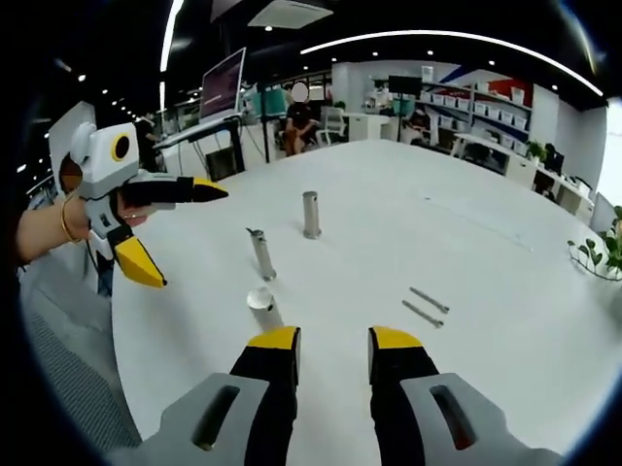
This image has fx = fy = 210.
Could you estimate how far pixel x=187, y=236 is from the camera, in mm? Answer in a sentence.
Seen from the camera, pixel x=187, y=236 lies at a depth of 301 millimeters.
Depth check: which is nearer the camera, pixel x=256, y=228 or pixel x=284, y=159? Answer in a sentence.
In the depth comparison of pixel x=256, y=228 and pixel x=284, y=159, the closer one is pixel x=256, y=228.
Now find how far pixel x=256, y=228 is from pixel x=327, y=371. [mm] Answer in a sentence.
The distance separating pixel x=327, y=371 and pixel x=256, y=228 is roughly 238 millimeters.
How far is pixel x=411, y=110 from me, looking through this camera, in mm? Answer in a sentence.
Measured from the camera, pixel x=411, y=110 is 3458 millimeters away.
